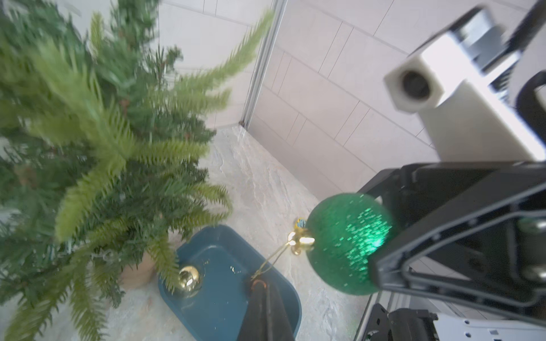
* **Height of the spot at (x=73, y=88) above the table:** 36.5 cm
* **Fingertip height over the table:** 32.1 cm
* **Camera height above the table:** 41.7 cm
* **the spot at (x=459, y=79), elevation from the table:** 42.0 cm
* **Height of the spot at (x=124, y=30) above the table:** 36.6 cm
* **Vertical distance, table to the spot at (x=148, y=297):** 0.0 cm
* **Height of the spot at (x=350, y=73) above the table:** 33.4 cm
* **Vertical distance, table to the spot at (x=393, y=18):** 46.6 cm
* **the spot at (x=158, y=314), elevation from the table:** 0.0 cm
